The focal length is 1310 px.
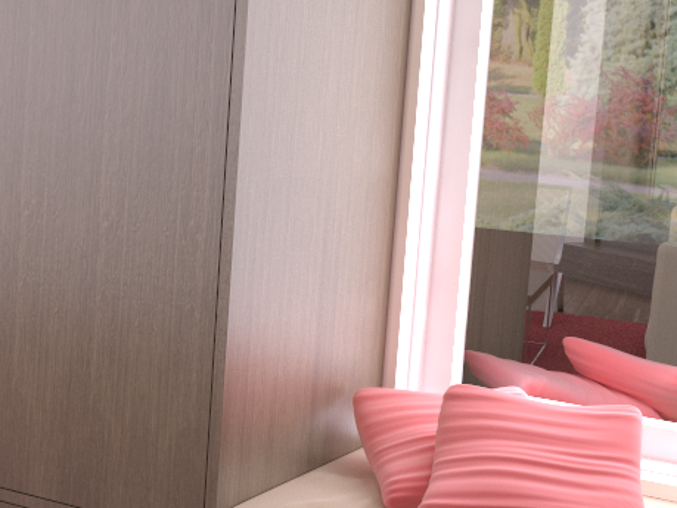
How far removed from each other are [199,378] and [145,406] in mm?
127

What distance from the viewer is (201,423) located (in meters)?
2.22

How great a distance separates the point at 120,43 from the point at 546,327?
1038mm

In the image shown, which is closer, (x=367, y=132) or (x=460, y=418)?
(x=460, y=418)

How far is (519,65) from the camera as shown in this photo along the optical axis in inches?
105

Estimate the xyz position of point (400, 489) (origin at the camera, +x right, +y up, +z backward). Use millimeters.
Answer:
(108, -407, -2264)

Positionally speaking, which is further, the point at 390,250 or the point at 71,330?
the point at 390,250

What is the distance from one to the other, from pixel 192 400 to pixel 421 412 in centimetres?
49

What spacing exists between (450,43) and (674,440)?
0.93m

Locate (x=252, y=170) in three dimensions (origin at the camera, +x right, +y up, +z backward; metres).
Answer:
(-0.14, 0.14, -2.19)

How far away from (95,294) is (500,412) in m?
0.75

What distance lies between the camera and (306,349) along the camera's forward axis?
95.6 inches

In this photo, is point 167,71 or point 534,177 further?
point 534,177

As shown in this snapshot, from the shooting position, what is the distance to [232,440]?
2242 mm

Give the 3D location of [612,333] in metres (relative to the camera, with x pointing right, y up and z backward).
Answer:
(0.55, -0.16, -2.61)

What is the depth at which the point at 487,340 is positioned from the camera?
2.74m

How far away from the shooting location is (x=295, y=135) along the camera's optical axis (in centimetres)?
230

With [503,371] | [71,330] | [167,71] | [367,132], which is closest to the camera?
[167,71]

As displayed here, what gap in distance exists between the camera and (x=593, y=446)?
89.5 inches

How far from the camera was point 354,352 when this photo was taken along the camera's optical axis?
2604 mm

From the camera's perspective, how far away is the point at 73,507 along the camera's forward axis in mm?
2373

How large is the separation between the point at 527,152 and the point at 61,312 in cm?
98

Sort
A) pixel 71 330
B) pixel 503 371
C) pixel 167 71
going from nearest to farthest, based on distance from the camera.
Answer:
pixel 167 71 → pixel 71 330 → pixel 503 371
